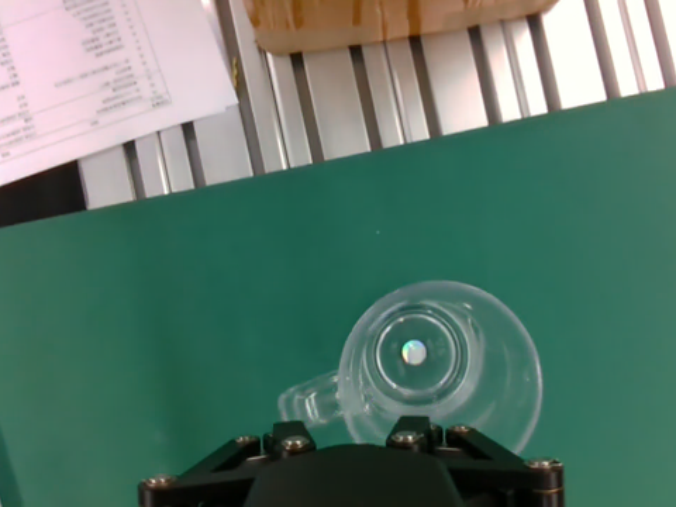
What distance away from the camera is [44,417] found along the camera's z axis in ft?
1.35

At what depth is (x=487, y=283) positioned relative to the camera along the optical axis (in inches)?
16.23

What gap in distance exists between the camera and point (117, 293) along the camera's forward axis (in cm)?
41.7

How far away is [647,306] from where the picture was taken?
0.41 meters

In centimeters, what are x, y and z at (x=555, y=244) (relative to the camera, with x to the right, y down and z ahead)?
(14.2, -0.6, 41.2)

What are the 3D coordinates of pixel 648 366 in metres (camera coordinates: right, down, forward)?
(0.201, 0.073, 0.406)

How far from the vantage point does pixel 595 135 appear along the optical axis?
0.42 metres

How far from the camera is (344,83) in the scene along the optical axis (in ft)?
1.39

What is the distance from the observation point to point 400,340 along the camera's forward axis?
1.347 feet

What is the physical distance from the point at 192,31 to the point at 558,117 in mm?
248

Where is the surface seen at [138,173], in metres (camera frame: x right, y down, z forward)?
(-0.133, -0.053, 0.430)

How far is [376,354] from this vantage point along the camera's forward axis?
410 millimetres

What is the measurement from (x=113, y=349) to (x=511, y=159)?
0.941ft

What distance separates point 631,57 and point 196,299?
0.33 metres

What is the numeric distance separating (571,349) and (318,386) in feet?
0.54

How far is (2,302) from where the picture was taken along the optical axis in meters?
0.42

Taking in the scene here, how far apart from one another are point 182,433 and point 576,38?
1.197 ft

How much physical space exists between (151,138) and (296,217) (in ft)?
0.36
